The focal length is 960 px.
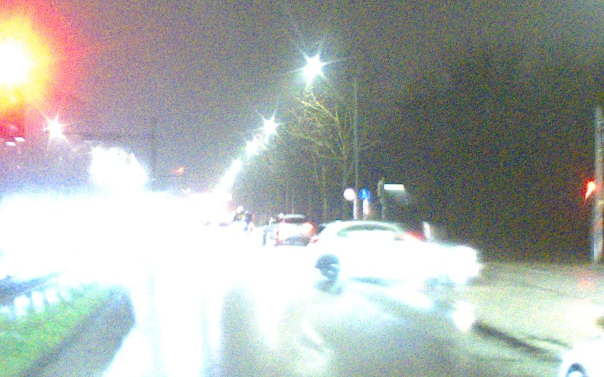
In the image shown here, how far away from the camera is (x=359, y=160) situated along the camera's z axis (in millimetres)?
56730

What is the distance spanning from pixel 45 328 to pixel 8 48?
11.2 ft

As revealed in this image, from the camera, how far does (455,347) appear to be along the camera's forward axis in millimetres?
12396

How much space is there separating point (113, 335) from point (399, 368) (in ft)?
14.1

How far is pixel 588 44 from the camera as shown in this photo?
99.8ft

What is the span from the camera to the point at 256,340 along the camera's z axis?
1279 centimetres

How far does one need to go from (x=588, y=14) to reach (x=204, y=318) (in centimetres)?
1952

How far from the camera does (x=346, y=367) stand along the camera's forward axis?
10.5 metres

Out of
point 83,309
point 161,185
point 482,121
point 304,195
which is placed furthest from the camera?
point 482,121

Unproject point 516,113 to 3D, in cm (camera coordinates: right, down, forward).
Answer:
(1295, -431, 5999)

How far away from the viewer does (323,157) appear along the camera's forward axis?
56888 mm

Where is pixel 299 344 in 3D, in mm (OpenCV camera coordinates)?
(-26, 1931, 12460)

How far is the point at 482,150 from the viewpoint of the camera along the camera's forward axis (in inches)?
2710

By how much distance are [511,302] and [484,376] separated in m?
9.30

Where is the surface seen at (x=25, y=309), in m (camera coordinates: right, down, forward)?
(-3.98, 1.66, 13.48)

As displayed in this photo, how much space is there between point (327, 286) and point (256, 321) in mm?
8820

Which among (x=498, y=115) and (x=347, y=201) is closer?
(x=347, y=201)

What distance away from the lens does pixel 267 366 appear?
10578 millimetres

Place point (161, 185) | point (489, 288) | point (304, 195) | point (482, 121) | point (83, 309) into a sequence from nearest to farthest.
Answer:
point (83, 309) → point (489, 288) → point (161, 185) → point (304, 195) → point (482, 121)

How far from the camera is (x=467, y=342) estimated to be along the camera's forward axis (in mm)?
12969

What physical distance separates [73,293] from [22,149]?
517 cm

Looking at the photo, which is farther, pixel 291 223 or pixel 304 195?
pixel 304 195

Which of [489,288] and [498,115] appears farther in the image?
[498,115]
